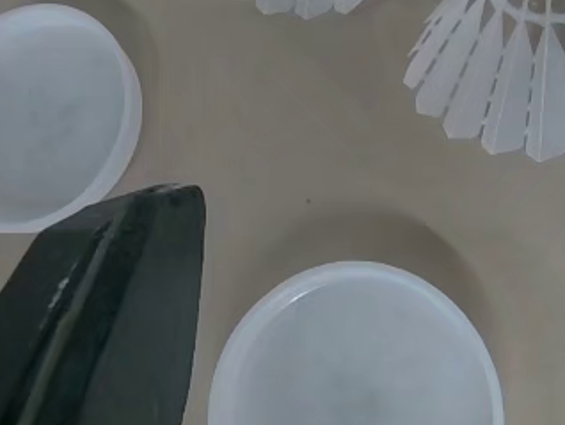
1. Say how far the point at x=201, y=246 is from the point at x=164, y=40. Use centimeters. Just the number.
10.4
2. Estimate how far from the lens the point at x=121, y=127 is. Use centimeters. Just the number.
18.9
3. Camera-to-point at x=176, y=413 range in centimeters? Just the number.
8.7
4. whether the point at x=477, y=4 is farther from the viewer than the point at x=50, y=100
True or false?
false
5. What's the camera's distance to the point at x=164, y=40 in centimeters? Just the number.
19.3
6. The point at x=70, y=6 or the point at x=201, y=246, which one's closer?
point at x=201, y=246
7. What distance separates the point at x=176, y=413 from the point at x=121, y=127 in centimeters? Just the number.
11.6
